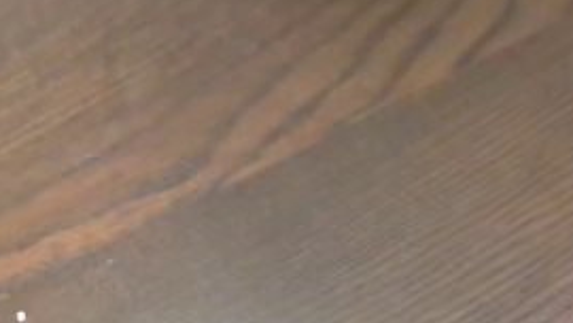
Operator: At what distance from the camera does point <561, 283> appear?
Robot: 37.1 centimeters
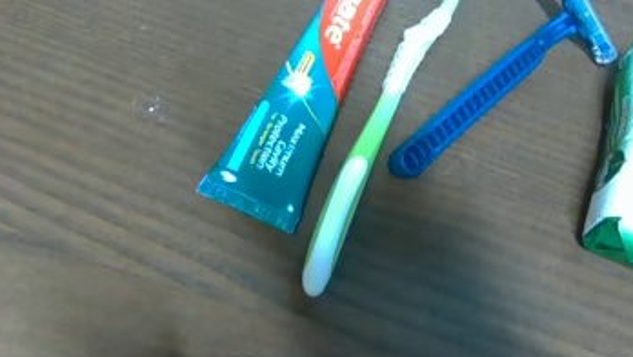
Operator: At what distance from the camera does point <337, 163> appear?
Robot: 21.0 centimeters
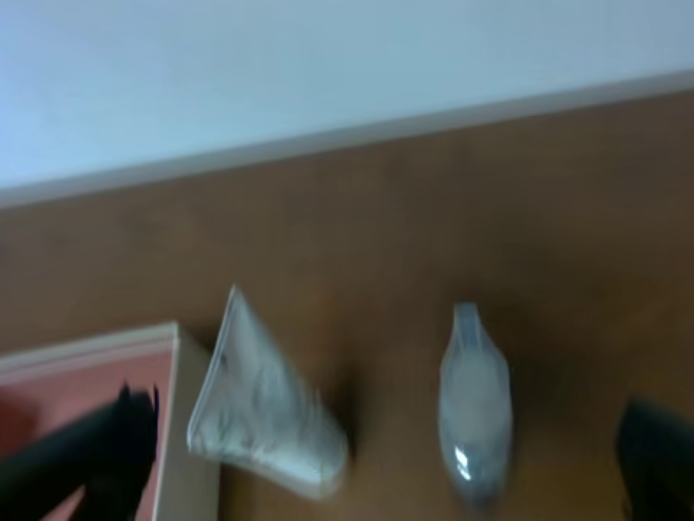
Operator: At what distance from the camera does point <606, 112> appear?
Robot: 54.5 centimeters
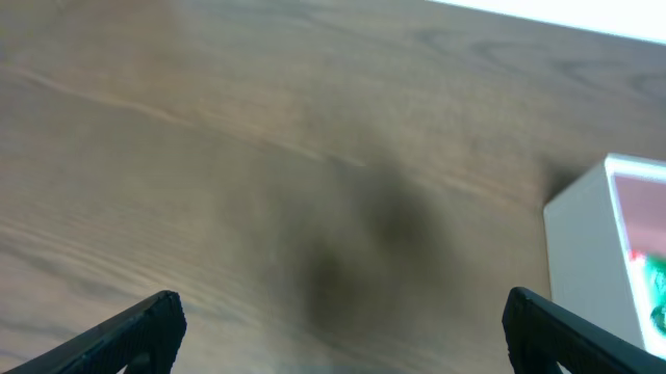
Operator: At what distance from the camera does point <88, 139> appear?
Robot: 38.0 centimeters
